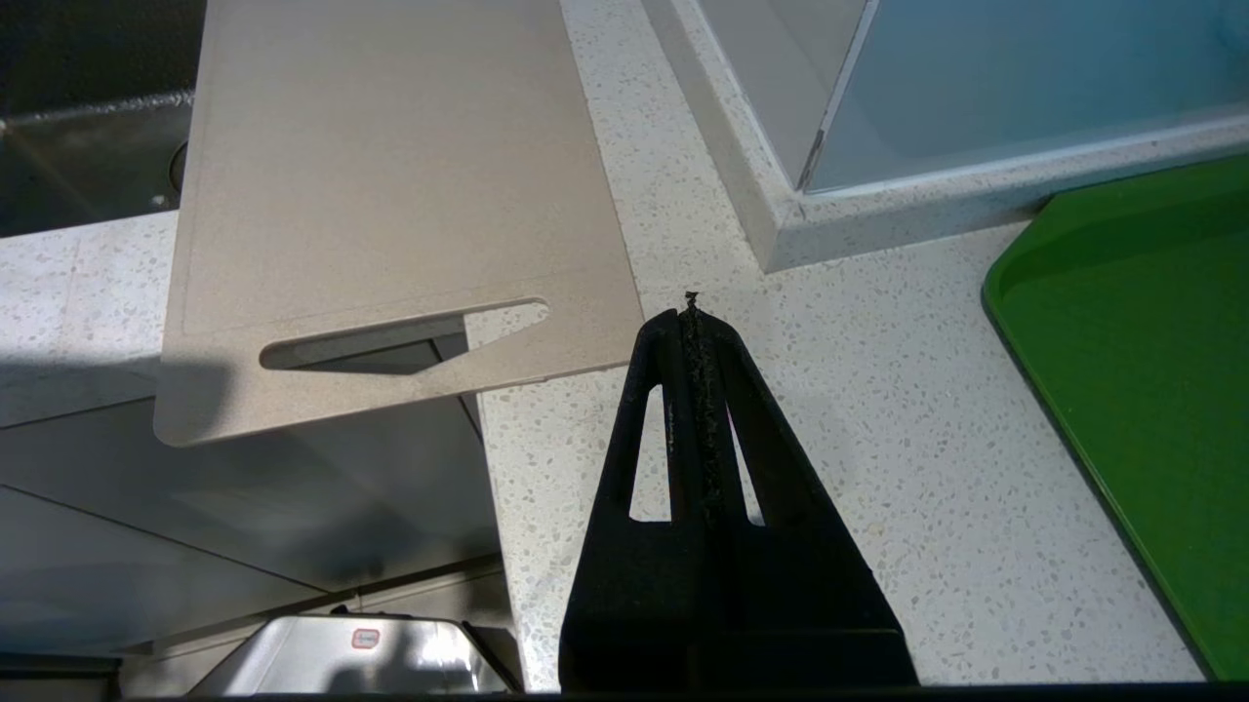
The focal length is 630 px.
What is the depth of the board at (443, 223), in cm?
38.1
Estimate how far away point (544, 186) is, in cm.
39.6
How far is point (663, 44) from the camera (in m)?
0.46
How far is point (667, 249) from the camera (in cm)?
37.8
